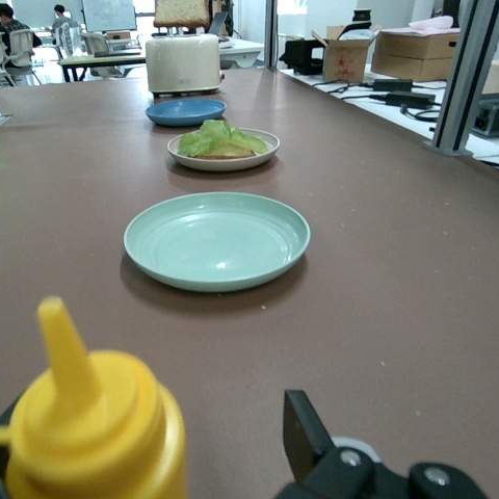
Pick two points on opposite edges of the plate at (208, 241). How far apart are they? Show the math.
True span ≈ 19.0 cm
Edge pixels: (124, 242), (308, 242)
Span in the image = 308 - 124 = 184 px
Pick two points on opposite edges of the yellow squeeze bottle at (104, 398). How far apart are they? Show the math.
True span ≈ 5.1 cm
Edge pixels: (21, 398), (173, 398)
Span in the image = 173 - 21 = 152 px
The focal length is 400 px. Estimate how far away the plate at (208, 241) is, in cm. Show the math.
Depth = focal length * true span / span in the image = 400 * 19.0 / 184 = 41.3 cm
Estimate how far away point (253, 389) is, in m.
0.283
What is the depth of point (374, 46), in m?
1.451
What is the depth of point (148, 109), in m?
0.986
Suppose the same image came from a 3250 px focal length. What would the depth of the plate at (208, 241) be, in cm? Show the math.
Depth = focal length * true span / span in the image = 3250 * 19.0 / 184 = 335.6 cm
